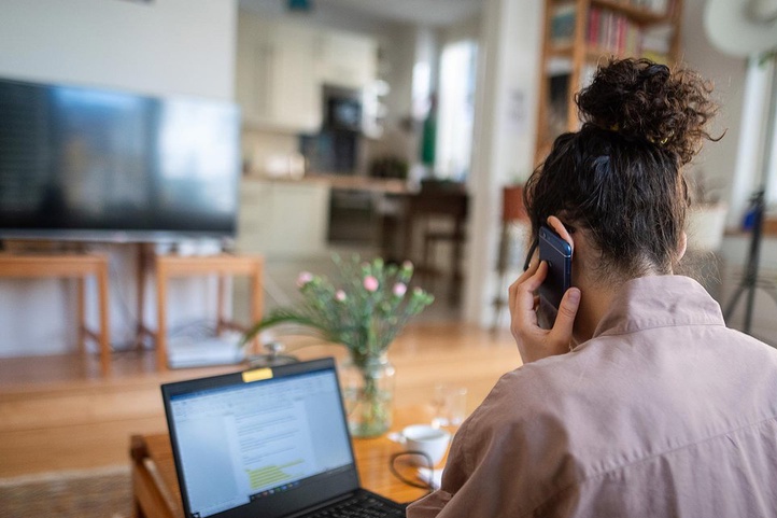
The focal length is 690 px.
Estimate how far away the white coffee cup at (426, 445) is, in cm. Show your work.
Opposite edges: (404, 427), (445, 453)
Real span ≈ 9.8 cm
Apparent span = √((445 - 404)² + (453 - 427)²) = 49 px
Distance = focal length · real span / apparent span = 690 · 9.8 / 49 = 138.0 cm
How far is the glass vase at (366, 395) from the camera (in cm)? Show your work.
Opposite edges: (369, 359), (369, 438)
Real span ≈ 17.5 cm
Apparent span = 438 - 359 = 79 px
Distance = focal length · real span / apparent span = 690 · 17.5 / 79 = 152.8 cm
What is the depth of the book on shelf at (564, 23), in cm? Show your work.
Opposite edges: (565, 3), (561, 42)
Real span ≈ 24.3 cm
Apparent span = √((565 - 561)² + (42 - 3)²) = 39 px
Distance = focal length · real span / apparent span = 690 · 24.3 / 39 = 429.9 cm
